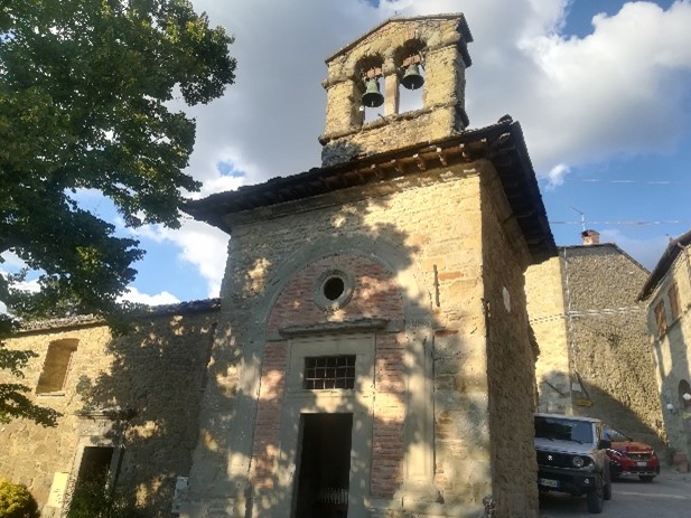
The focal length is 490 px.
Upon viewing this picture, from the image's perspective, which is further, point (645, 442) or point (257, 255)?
point (645, 442)

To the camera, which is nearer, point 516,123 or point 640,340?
point 516,123

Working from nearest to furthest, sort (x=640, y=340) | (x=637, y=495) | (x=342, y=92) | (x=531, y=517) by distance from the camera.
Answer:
(x=531, y=517), (x=342, y=92), (x=637, y=495), (x=640, y=340)

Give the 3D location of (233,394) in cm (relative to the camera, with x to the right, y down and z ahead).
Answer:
(-172, 208, 751)

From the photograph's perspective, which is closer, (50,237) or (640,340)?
(50,237)

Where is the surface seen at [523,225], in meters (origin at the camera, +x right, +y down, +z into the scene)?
(3.21, -0.61, 8.81)

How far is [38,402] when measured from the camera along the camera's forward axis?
1242 centimetres

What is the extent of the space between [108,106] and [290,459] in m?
6.31

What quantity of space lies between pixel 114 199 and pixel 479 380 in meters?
7.14

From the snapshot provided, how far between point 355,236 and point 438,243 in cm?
136

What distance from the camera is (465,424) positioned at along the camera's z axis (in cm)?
590

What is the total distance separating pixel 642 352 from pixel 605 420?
13.5 feet

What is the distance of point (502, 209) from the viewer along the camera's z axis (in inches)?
315

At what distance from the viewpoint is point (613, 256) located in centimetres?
2473

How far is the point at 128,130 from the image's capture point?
8.63 m

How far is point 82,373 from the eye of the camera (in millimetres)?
12180

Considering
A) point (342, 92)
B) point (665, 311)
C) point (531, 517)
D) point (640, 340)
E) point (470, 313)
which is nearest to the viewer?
point (470, 313)

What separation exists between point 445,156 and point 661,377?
732 inches

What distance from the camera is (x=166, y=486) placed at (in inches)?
385

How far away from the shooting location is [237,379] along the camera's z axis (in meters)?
7.59

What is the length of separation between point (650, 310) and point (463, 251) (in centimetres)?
1886

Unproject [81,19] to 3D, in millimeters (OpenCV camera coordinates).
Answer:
(-4366, -3959, 8076)

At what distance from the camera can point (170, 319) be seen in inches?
452
